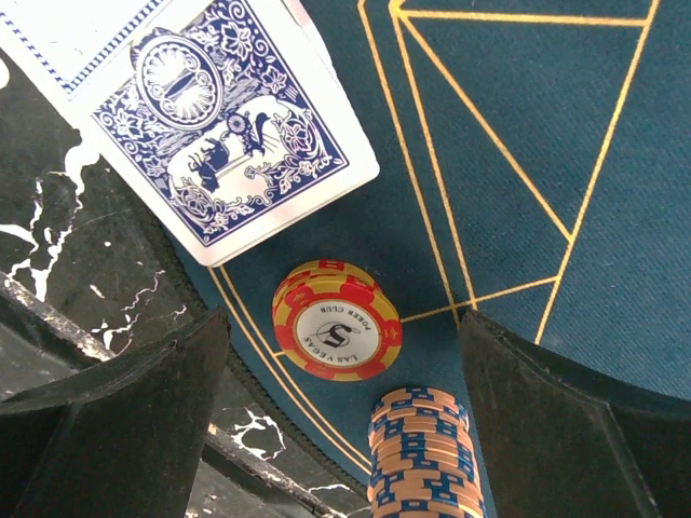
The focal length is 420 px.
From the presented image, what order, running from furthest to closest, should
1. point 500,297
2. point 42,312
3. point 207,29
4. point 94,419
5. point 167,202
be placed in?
point 42,312, point 500,297, point 167,202, point 207,29, point 94,419

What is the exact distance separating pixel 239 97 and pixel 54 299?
0.138 metres

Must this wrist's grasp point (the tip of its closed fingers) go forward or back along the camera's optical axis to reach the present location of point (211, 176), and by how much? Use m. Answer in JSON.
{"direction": "back", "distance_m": 0.033}

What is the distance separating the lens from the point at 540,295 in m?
0.141

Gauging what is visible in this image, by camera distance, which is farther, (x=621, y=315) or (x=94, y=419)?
(x=621, y=315)

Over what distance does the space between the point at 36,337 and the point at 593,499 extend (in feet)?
0.786

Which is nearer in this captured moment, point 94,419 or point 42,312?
point 94,419

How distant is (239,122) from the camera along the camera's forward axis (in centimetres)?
10.7

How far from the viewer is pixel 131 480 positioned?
83mm

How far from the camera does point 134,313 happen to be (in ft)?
0.586

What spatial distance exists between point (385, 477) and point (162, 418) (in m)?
0.086

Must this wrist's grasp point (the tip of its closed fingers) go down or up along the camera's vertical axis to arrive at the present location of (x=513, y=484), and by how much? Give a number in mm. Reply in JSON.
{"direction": "down", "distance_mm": 33}

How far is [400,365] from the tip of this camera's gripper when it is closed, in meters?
0.035

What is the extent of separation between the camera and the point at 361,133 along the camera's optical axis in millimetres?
108

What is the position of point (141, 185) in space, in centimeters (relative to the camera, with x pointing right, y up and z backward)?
(-5.8, 2.2, -11.9)

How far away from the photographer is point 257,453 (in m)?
0.218

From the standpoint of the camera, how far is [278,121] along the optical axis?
106 mm

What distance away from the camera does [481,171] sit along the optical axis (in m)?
0.122

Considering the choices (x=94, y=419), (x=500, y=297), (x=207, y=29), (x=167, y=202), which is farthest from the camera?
(x=500, y=297)

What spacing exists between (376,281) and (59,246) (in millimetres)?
125

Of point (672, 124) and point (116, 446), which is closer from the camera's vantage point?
point (116, 446)

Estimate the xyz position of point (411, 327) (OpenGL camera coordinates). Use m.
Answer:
(0.024, -0.024, -0.156)

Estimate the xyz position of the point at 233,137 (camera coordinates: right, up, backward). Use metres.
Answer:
(-0.029, 0.033, -0.110)

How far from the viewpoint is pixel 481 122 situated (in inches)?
4.54

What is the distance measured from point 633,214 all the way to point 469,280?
5.1 cm

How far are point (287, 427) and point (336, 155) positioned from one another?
0.136 meters

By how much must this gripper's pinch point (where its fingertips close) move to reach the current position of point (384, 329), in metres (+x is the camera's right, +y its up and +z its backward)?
(0.013, -0.001, 0.019)
